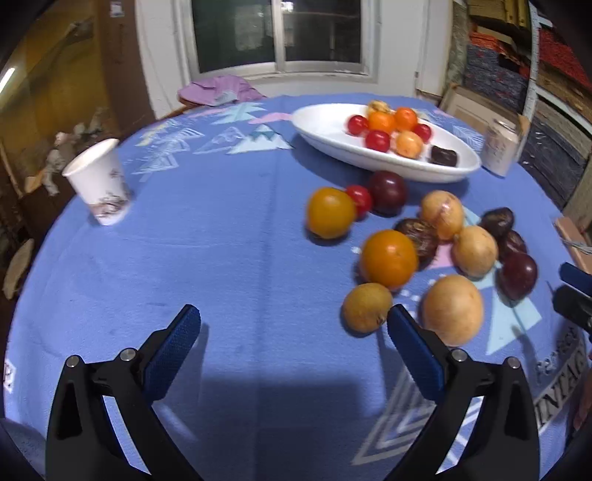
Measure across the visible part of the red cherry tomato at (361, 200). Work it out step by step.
Physical span ≈ 2.4 cm
Opposite edges: (354, 185), (367, 212)
Span in the image = √((367 − 354)² + (212 − 185)²) = 30 px
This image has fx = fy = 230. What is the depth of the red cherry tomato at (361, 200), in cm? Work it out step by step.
Distance = focal length × physical span ÷ span in the image = 230 × 2.4 ÷ 30 = 18.4 cm
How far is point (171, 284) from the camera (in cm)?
15.0
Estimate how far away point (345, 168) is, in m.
0.243
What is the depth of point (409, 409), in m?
0.088
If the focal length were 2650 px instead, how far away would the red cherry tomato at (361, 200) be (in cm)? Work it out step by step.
Distance = focal length × physical span ÷ span in the image = 2650 × 2.4 ÷ 30 = 212.0 cm
